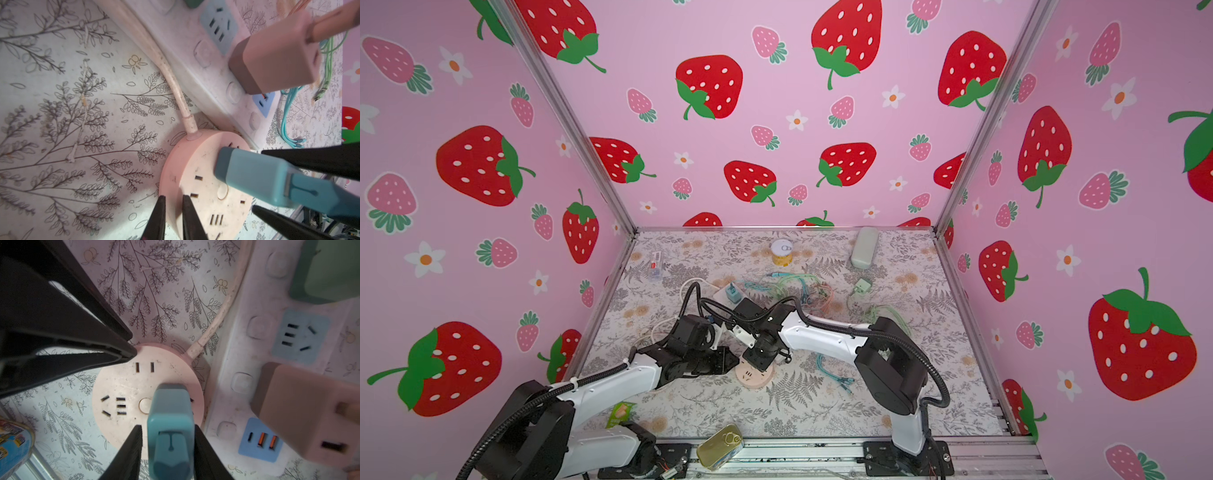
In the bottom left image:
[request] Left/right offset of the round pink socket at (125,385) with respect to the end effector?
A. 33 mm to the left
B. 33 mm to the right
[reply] A
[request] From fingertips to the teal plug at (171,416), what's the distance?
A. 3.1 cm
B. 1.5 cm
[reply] A
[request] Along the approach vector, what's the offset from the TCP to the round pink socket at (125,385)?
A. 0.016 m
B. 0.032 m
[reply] B
